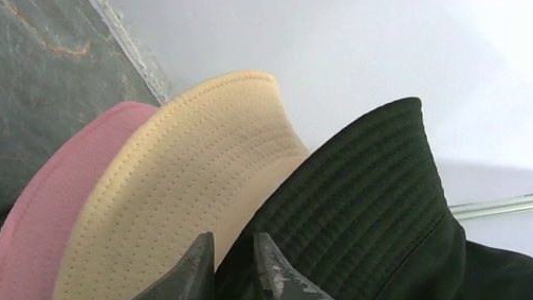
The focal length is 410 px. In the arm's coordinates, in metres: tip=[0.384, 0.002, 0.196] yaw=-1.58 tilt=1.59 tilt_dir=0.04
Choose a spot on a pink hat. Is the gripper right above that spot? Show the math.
Pink hat: at (19, 278)
Where the gripper would land: (232, 240)
Error right in the picture: about 0.007 m, after correcting for the viewing angle (in raw pixels, the point is left of the landing spot)
Error up in the picture: about 0.009 m, after correcting for the viewing angle (in raw pixels, the point is below the landing spot)
Picture right, in the arm's axes = (cos(yaw), sin(yaw)) = (cos(-1.58), sin(-1.58)) = (-0.009, -1.000)
Picture up, in the arm's axes = (-sin(yaw), cos(yaw)) = (1.000, -0.009)
Move = error right * picture right + error up * picture up = 0.007 * (-0.009, -1.000) + 0.009 * (1.000, -0.009) = (0.009, -0.007) m
New position = tip + move = (0.384, 0.002) + (0.009, -0.007) = (0.393, -0.005) m
Length of the move = sqrt(0.009^2 + (-0.007)^2) = 0.011 m
Lined up (within 0.02 m)? 0.011 < 0.02, so yes
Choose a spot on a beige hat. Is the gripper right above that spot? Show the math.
Beige hat: at (196, 171)
Where the gripper would land: (232, 240)
Error right in the picture: about 0.012 m, after correcting for the viewing angle (in raw pixels, the point is left of the landing spot)
Error up in the picture: about 0.054 m
Picture right, in the arm's axes = (cos(yaw), sin(yaw)) = (cos(-1.58), sin(-1.58)) = (-0.009, -1.000)
Picture up, in the arm's axes = (-sin(yaw), cos(yaw)) = (1.000, -0.009)
Move = error right * picture right + error up * picture up = 0.012 * (-0.009, -1.000) + 0.054 * (1.000, -0.009) = (0.054, -0.012) m
New position = tip + move = (0.384, 0.002) + (0.054, -0.012) = (0.438, -0.010) m
Length of the move = sqrt(0.054^2 + (-0.012)^2) = 0.055 m
Lined up (within 0.02 m)? 0.055 >= 0.02, so no
